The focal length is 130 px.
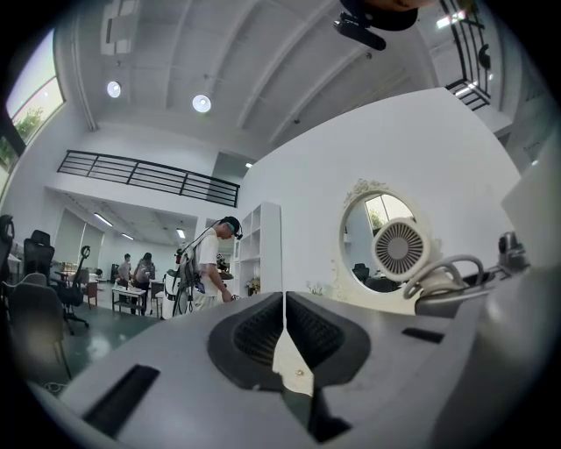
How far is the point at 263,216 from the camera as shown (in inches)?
56.81

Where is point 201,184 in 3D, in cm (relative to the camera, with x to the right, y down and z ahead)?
(-229.0, -113.7, 331.9)

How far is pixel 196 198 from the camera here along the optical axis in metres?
3.024

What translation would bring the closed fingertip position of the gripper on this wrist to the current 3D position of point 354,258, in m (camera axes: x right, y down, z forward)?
(0.447, 0.158, 0.643)

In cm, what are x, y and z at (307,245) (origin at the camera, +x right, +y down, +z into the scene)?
(21.6, 17.6, 110.6)

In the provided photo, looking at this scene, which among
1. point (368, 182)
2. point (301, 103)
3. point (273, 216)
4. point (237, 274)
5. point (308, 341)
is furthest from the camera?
point (301, 103)

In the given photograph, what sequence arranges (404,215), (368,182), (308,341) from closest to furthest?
(308,341)
(404,215)
(368,182)

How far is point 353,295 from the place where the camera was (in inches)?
26.11

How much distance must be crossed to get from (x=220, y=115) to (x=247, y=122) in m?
1.003

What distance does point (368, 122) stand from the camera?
748mm

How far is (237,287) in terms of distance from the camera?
1.697m

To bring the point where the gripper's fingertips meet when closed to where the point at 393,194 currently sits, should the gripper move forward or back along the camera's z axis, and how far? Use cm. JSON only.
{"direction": "forward", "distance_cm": 46.0}

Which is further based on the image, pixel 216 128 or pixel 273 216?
pixel 216 128

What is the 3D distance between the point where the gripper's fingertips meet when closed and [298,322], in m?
0.032

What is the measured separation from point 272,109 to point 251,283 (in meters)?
5.011

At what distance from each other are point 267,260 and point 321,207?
73.7 cm

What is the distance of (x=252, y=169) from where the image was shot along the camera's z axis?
3.056 metres

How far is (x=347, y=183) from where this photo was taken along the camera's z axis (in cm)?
85.0

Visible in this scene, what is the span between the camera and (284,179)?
1.643 metres

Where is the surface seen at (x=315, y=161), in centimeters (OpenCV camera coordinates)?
(32.3, -61.3, 119.3)

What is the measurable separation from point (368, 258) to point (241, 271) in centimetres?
154.9

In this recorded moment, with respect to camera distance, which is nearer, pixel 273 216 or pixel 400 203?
pixel 400 203

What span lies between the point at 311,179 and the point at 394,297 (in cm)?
109.7

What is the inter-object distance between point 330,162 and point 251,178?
2313 millimetres

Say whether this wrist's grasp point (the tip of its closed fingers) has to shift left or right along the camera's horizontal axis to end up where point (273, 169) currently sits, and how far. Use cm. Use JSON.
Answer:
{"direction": "left", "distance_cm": 13.3}

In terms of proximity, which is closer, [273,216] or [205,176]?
[273,216]

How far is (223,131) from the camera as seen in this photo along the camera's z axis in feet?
12.706
